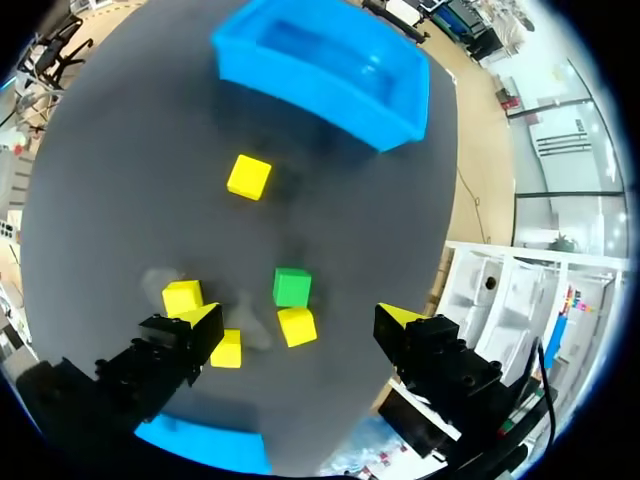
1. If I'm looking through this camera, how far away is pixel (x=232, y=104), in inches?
About 7.2 inches.
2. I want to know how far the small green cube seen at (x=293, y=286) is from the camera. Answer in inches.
About 7.2 inches.
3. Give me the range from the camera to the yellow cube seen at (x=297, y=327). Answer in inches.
About 7.2 inches.
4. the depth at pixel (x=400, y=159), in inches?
About 9.2 inches.
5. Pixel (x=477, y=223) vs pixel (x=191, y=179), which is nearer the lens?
Pixel (x=191, y=179).
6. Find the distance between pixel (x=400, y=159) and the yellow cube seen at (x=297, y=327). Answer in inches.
About 8.8 inches.
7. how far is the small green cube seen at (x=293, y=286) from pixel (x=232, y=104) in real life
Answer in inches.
About 7.7 inches.
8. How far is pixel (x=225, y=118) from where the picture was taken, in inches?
About 7.2 inches.
